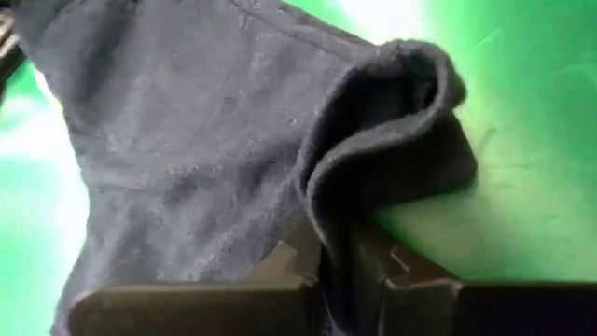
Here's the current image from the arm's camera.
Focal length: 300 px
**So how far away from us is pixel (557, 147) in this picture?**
83 mm

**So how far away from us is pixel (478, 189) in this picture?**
92 mm

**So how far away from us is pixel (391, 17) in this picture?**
122 mm

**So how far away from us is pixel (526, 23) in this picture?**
96 mm

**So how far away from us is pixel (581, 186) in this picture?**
79 mm

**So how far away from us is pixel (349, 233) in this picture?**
82 mm

